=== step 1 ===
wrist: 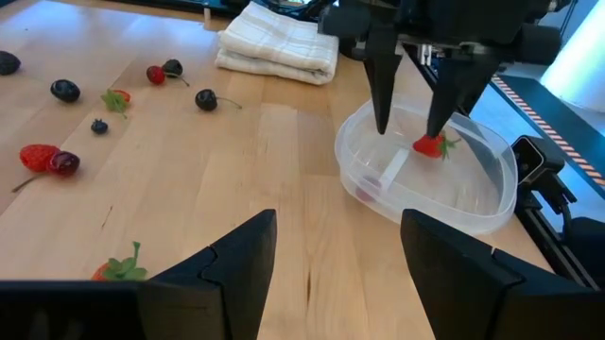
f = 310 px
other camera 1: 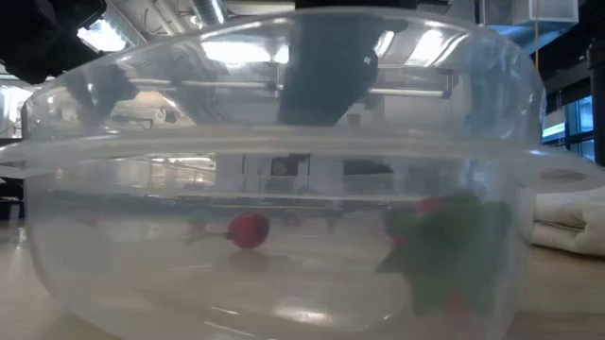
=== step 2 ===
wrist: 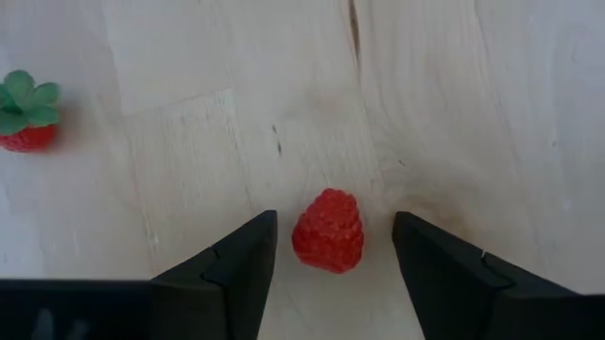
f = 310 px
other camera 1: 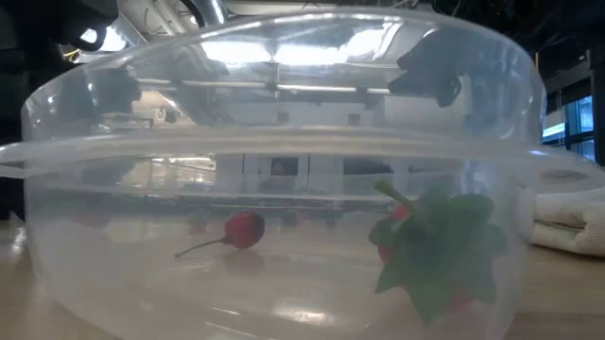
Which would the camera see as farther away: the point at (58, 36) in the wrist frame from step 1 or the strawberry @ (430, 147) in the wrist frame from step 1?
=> the point at (58, 36) in the wrist frame from step 1
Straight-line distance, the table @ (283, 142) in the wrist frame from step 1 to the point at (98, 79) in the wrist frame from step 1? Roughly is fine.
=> Roughly 0.25 metres in a straight line.
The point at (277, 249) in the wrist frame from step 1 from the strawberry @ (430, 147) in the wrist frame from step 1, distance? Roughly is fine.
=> Roughly 0.23 metres.
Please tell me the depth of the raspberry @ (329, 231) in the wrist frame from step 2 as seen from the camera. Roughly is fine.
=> Looks like 0.09 metres.
